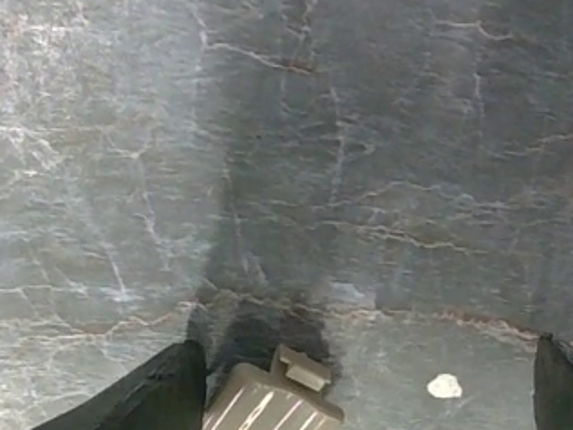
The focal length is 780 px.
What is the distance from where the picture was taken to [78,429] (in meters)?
0.101

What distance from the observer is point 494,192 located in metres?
0.138

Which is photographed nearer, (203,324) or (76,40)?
(76,40)

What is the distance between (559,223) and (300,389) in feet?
0.195

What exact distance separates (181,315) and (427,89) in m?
0.063

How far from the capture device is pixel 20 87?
136mm

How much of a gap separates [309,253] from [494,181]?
0.036 meters

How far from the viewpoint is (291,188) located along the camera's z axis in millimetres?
140

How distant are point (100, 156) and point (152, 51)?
0.021 metres

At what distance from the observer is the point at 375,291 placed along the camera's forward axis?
0.147 meters

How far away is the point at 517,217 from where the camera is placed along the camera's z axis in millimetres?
139

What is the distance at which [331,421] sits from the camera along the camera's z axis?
0.155 m

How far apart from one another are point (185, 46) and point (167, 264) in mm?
41

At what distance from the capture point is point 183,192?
142 millimetres

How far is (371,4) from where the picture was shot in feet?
0.414

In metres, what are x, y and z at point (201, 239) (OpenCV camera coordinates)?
(-0.015, 0.005, 0.145)

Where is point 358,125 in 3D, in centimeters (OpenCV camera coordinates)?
(1.3, -1.5, 13.5)

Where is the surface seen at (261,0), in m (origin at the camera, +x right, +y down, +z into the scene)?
(-0.004, -0.034, 0.127)

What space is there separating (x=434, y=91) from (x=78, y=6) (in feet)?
0.192
